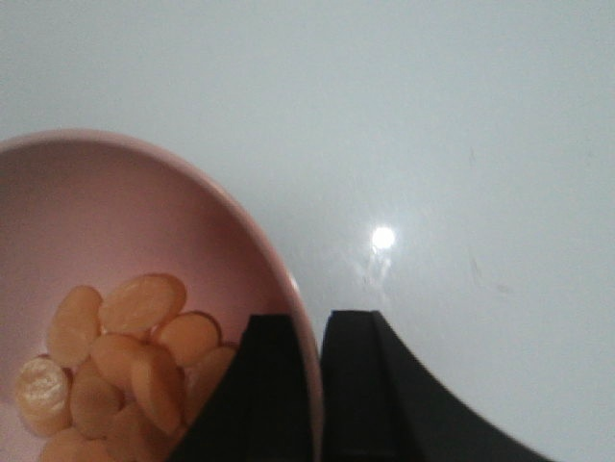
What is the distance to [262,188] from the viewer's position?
1.219 ft

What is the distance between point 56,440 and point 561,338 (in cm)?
27.9

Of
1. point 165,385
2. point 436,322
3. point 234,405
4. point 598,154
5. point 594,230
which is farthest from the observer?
point 598,154

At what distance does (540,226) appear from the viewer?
0.34 m

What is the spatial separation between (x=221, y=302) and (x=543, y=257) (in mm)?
254

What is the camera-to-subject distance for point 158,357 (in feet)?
0.48

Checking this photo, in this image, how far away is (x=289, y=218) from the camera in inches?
13.99

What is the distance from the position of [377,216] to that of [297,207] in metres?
0.06

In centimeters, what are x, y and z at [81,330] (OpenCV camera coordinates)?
(-6.9, 3.4, 14.8)

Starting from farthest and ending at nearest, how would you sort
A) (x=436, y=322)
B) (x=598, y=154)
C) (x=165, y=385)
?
(x=598, y=154), (x=436, y=322), (x=165, y=385)

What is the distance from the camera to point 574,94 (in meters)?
0.40

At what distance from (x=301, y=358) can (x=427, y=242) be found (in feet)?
0.84

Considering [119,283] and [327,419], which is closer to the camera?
[327,419]

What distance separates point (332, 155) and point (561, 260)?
0.595 feet

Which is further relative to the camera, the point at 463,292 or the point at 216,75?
the point at 216,75

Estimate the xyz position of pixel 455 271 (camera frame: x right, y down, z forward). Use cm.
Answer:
(10.3, 3.5, 32.3)

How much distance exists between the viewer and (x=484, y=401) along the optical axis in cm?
28.0

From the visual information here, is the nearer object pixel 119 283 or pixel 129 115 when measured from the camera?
pixel 119 283

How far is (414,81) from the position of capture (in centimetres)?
41.7

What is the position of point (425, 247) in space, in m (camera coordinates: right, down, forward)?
(0.085, 0.020, 0.334)

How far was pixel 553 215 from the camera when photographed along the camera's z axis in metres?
0.34

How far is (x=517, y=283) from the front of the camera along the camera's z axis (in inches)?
12.42

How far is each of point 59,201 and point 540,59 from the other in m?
0.42
